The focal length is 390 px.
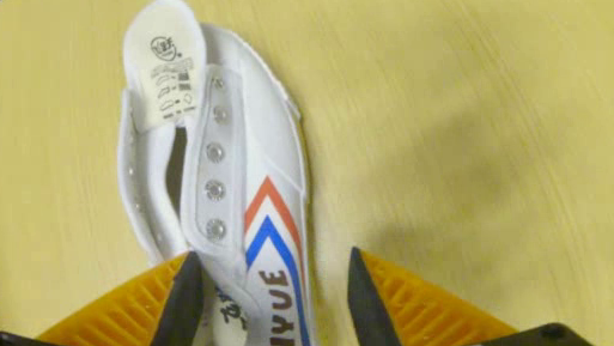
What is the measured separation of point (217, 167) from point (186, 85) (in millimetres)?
48

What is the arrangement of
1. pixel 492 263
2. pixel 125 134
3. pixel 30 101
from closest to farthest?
1. pixel 125 134
2. pixel 492 263
3. pixel 30 101

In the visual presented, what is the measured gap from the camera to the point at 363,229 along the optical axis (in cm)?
20.4

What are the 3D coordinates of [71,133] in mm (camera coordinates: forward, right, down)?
(240, -165, -26)

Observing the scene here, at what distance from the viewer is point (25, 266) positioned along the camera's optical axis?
22.7 centimetres

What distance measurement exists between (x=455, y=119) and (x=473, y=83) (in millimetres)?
29

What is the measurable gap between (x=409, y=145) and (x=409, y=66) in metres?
0.055

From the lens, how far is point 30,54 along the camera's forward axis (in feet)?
0.849

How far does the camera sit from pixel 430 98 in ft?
0.699

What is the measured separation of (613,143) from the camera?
0.634 feet

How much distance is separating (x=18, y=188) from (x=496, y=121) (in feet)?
1.077

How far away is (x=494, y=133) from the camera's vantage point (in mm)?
205

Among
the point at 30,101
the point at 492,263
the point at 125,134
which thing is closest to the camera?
the point at 125,134

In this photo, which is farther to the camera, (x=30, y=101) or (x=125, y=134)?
(x=30, y=101)

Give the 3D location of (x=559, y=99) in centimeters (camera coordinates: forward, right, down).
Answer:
(20.3, 15.7, -4.4)

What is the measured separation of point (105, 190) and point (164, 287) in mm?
139

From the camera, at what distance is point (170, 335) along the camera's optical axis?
3.83 inches

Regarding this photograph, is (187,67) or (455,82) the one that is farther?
(455,82)

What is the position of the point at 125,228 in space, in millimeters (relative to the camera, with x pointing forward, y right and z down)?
(225, -111, 43)

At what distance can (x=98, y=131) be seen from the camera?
0.780ft

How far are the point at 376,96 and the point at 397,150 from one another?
0.124 feet

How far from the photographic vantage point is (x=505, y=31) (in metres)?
0.216

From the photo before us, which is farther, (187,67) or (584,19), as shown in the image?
(584,19)
